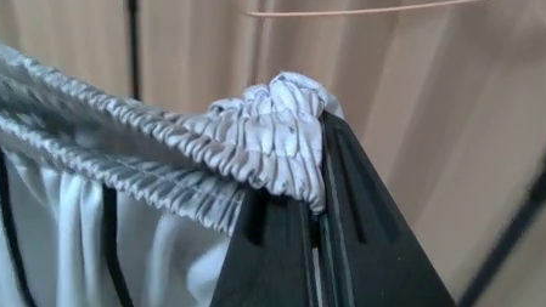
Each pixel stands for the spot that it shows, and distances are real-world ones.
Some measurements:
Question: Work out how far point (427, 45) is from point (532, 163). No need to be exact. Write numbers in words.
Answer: Two hundred eighty-eight millimetres

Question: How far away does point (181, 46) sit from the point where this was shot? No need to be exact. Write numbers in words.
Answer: Nine hundred forty-five millimetres

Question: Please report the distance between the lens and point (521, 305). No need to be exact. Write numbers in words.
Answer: Eight hundred seventy-four millimetres

